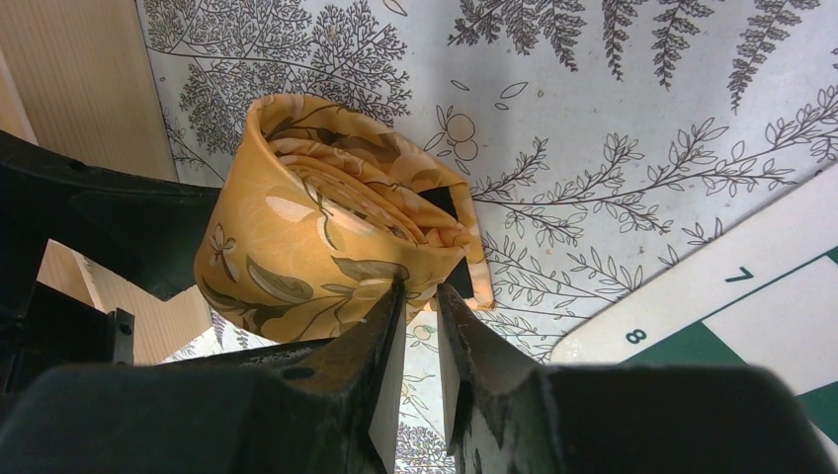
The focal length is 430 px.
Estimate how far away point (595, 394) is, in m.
0.032
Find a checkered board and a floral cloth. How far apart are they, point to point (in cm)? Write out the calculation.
Checkered board: at (740, 308), depth ~ 13.1 cm
Floral cloth: at (327, 229), depth ~ 12.3 cm
Offset in the image plane ~ 12.8 cm
Depth offset = 13.1 - 12.3 = 0.8 cm
Distance = sqrt(offset in the image plane**2 + depth offset**2) = sqrt(12.8**2 + 0.8**2) = 12.8 cm
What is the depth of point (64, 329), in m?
0.158
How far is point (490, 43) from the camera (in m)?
0.132
